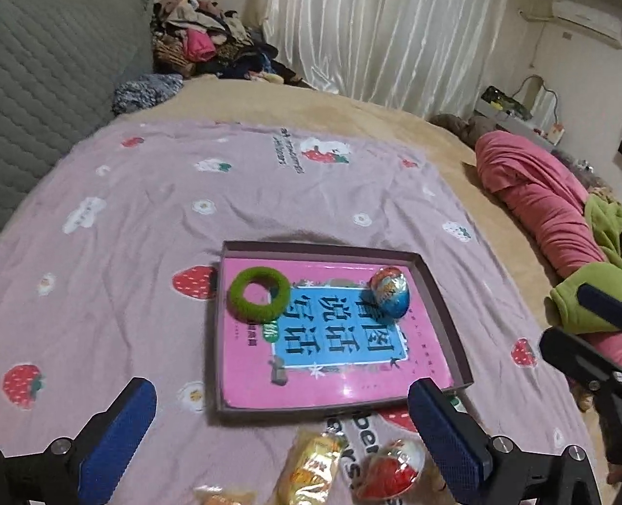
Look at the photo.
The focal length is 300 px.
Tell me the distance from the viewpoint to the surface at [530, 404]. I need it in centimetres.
That's 32.1 centimetres.
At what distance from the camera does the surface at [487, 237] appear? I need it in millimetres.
Approximately 649 millimetres.
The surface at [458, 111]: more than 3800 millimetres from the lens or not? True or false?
false
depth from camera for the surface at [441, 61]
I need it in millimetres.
Looks like 2216 millimetres.
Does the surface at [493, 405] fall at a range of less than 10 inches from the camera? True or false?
false
